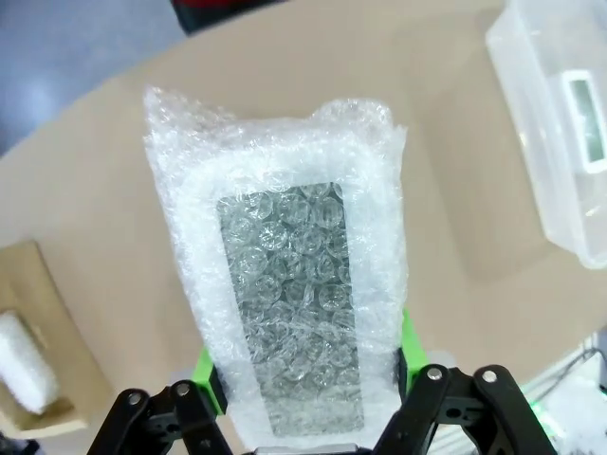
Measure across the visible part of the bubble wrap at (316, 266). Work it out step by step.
Real size ≈ 7.5 cm
Edge pixels: (178, 268), (406, 265)
Apparent size = √((406 - 178)² + (268 - 265)²) = 228 px
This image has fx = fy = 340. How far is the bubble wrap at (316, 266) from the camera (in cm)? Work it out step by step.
Depth = focal length · real size / apparent size = 340 · 7.5 / 228 = 11.2 cm
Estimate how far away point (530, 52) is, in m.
0.26
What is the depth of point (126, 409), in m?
0.09
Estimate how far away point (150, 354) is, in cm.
39.2
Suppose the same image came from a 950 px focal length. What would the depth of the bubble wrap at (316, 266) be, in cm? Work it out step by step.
Depth = focal length · real size / apparent size = 950 · 7.5 / 228 = 31.2 cm
